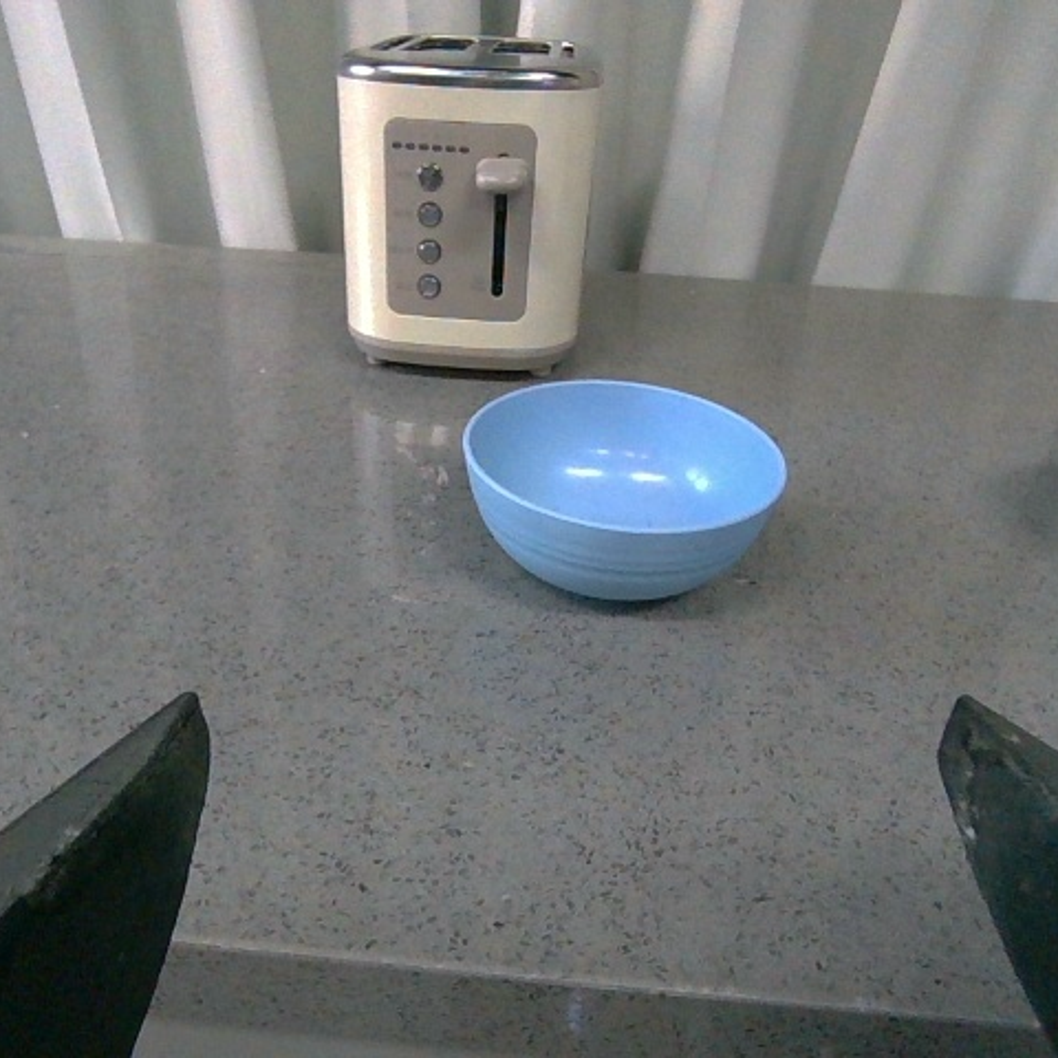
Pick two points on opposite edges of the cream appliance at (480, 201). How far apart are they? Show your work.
True size ≈ 14.1 cm
Opposite edges: (344, 191), (586, 210)
Apparent size = √((586 - 344)² + (210 - 191)²) = 243 px
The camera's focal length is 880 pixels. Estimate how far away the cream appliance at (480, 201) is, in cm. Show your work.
Distance from the camera = focal length · true size / apparent size = 880 · 14.1 / 243 = 51.1 cm
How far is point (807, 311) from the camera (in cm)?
74.0
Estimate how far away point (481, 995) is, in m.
0.232
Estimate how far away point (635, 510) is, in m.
0.428
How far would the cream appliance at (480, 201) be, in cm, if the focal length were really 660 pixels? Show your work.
Distance from the camera = focal length · true size / apparent size = 660 · 14.1 / 243 = 38.3 cm
